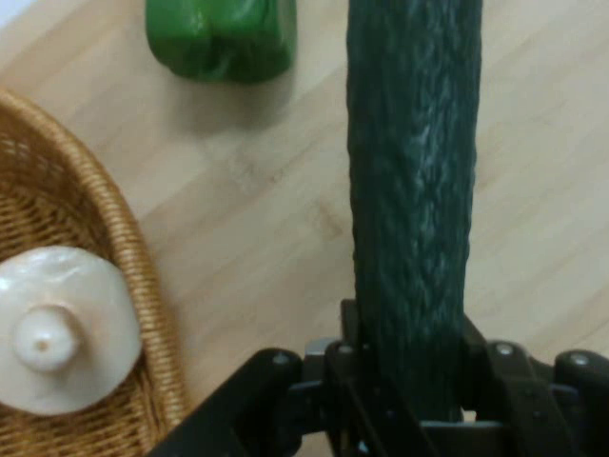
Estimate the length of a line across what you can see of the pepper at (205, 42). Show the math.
Physical size ≈ 7.5 cm
Edges: (147, 42), (296, 42)
Size in the image = 296 − 147 = 149 px
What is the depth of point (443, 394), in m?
0.15
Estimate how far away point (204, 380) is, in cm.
30.0
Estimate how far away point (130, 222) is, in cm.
24.2
